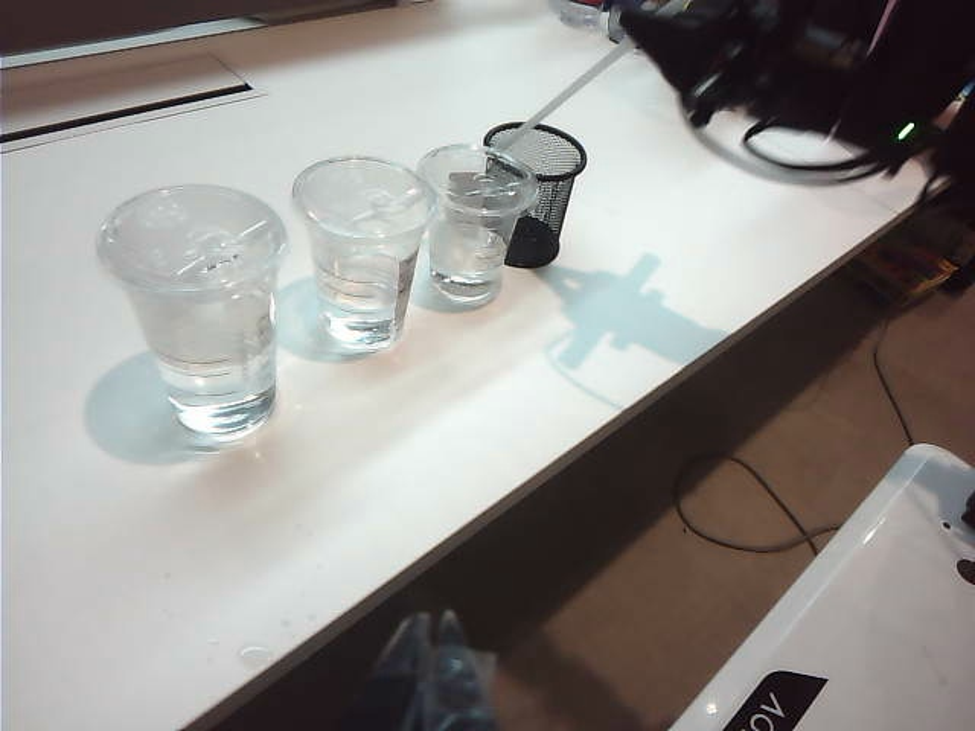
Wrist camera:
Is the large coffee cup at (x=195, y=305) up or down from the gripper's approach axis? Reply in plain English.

Move down.

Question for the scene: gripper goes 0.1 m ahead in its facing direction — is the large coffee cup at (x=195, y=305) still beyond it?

Yes.

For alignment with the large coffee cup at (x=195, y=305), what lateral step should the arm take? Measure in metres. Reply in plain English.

Probably 0.153 m to the left.

